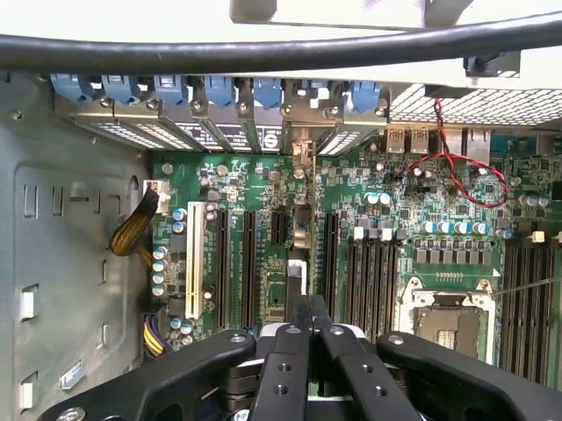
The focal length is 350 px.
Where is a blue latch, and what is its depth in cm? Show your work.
Location: (219, 87)
Opposite edges: (205, 91), (234, 91)
Size in pixels = 234 − 205 = 29 px
Actual size ≈ 1.1 cm
Distance = focal length × actual size ÷ size in pixels = 350 × 1.1 ÷ 29 = 13.3 cm
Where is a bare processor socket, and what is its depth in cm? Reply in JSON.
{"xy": [449, 320], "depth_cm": 26.8}
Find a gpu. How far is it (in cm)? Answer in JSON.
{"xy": [299, 262], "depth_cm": 20.0}
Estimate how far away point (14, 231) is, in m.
0.134
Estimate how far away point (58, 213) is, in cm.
16.0
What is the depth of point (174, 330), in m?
0.262
